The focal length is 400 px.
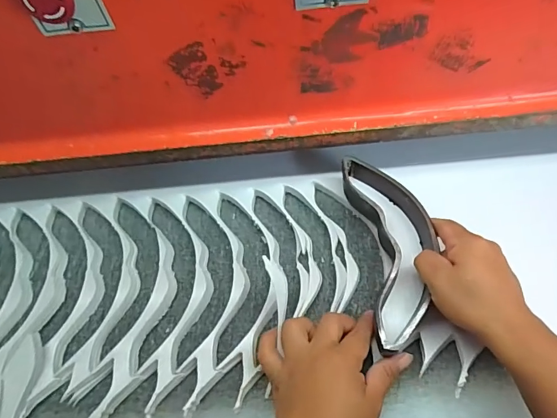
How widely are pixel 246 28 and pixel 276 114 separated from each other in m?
0.10

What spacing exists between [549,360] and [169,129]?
39.6 cm

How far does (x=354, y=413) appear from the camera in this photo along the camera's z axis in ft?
1.02

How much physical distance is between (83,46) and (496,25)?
363 millimetres

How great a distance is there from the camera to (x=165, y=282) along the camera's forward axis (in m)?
0.44

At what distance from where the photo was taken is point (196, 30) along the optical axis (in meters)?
0.34

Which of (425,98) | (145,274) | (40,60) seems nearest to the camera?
(40,60)

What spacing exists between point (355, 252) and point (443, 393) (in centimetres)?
16.0

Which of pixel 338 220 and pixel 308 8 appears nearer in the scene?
pixel 308 8

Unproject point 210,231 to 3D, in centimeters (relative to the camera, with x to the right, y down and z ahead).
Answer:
(-8.0, 2.7, 48.2)

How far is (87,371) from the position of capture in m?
0.39

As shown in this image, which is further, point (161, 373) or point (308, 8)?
point (161, 373)

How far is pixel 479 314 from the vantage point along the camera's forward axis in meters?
0.31

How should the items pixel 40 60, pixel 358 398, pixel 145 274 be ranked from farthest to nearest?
pixel 145 274 → pixel 40 60 → pixel 358 398

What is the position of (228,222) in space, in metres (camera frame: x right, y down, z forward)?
(-0.059, 0.016, 0.480)

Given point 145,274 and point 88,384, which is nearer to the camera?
point 88,384

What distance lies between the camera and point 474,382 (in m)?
0.36

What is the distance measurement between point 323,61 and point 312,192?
0.16m

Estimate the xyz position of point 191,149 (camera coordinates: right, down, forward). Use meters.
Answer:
(-0.095, -0.064, 0.445)

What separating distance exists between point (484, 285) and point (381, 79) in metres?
0.21

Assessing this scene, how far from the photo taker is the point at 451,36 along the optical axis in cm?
35.9

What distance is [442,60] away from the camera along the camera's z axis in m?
0.38

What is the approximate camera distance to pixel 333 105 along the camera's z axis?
0.42 m
